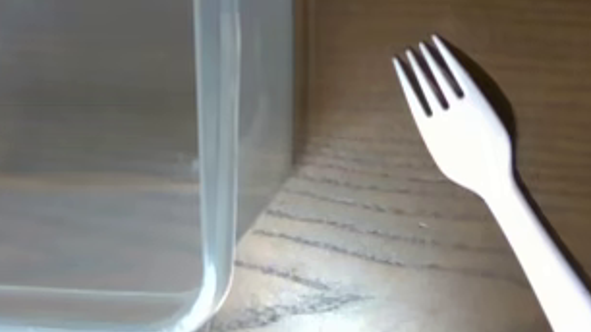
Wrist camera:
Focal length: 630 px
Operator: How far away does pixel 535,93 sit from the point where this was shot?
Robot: 0.205 meters
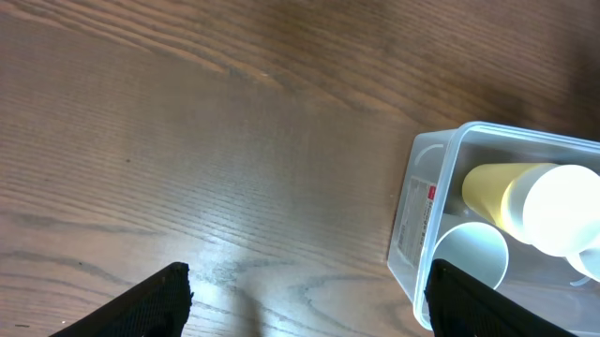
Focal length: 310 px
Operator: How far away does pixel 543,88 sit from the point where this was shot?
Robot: 0.352 meters
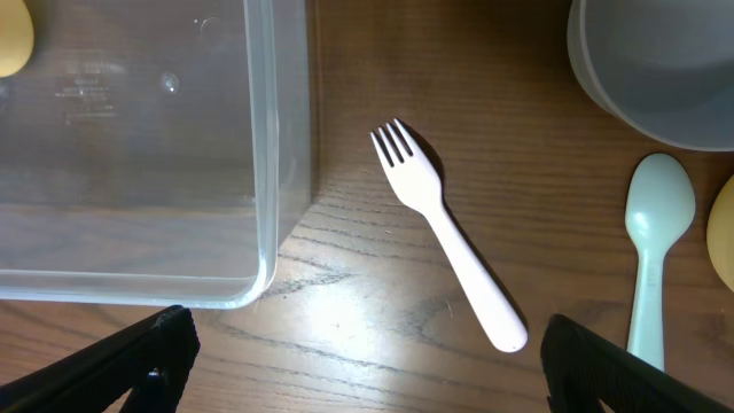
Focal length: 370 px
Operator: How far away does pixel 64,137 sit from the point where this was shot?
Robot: 0.240 meters
